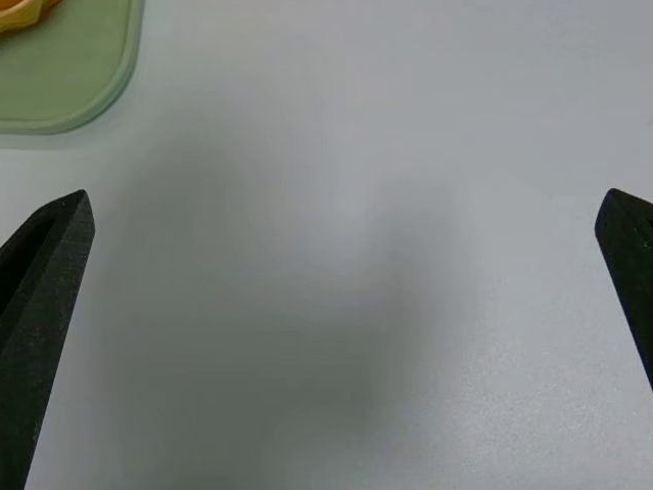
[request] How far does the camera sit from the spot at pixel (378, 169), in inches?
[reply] 9.3 inches
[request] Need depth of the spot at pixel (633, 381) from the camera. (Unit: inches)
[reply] 8.6 inches
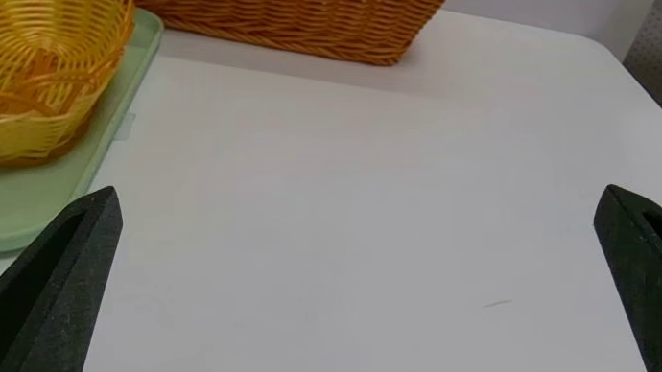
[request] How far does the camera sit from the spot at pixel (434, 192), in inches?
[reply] 13.9 inches
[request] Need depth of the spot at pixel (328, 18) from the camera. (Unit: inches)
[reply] 17.6 inches
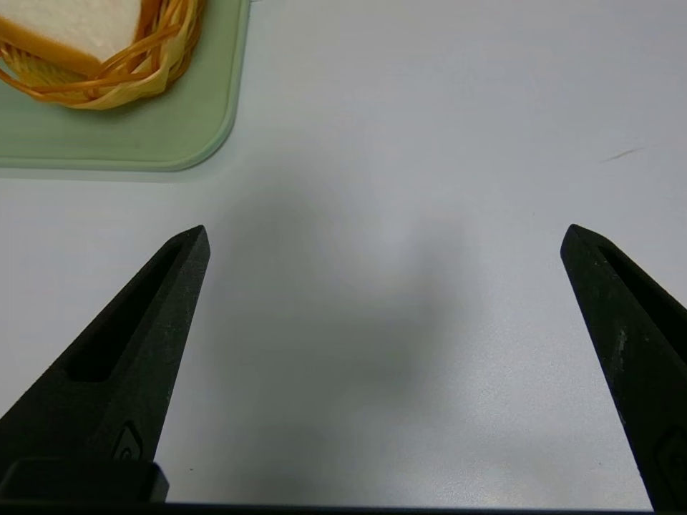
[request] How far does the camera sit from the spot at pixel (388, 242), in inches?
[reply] 8.9 inches
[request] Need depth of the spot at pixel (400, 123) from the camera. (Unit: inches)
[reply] 9.4 inches
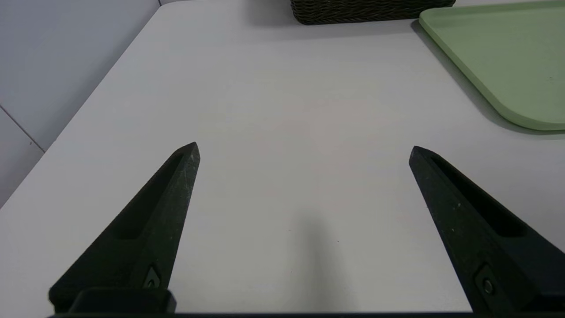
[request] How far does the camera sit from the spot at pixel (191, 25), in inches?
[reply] 18.2 inches
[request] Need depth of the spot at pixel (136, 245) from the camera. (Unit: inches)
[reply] 2.8 inches
